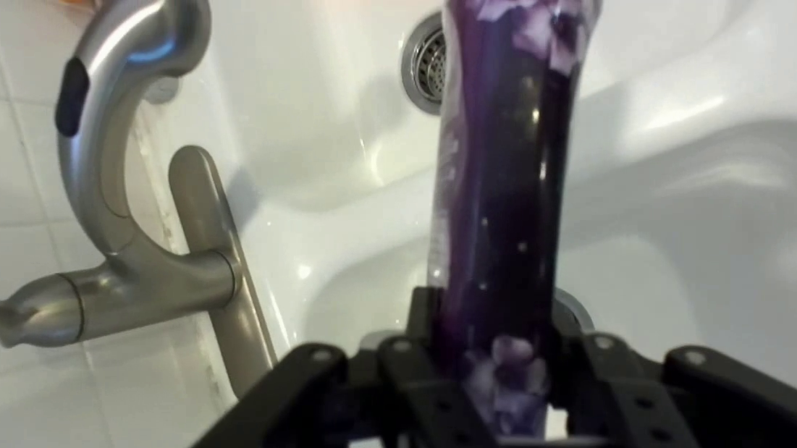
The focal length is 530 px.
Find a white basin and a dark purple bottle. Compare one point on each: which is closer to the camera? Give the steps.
White basin: pixel (703, 248), depth ≈ 49.0 cm
Dark purple bottle: pixel (516, 38), depth ≈ 13.2 cm
Comparison: 13.2 < 49.0
Closer: dark purple bottle
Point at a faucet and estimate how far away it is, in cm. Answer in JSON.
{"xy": [149, 286], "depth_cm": 41.6}
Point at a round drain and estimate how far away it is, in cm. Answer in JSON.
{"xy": [426, 48], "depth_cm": 61.8}
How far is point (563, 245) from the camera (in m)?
0.558
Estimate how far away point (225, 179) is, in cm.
51.9
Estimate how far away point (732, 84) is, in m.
0.327
